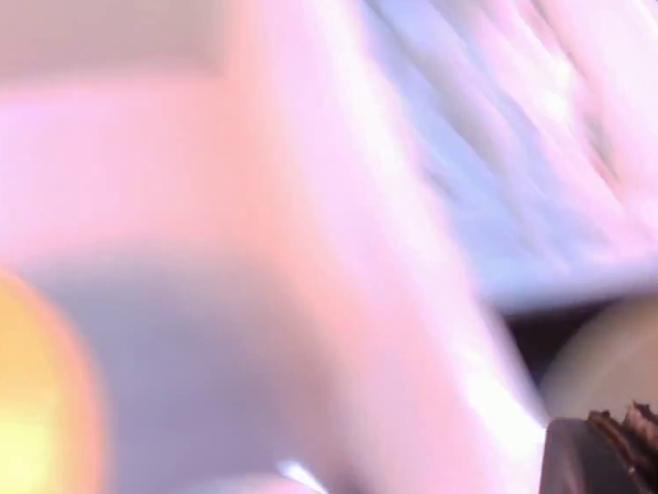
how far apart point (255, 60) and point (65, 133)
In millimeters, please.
Approximately 127 mm.
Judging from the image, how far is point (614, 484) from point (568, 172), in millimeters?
Approximately 411 mm.
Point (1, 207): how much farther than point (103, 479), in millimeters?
Approximately 77 mm.
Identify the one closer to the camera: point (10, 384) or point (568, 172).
Point (10, 384).
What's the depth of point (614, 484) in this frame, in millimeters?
Approximately 93 mm.
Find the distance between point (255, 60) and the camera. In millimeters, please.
Approximately 498 mm.
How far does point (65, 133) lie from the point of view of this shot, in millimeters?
Approximately 495 mm.
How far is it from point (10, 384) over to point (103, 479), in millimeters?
Approximately 92 mm.
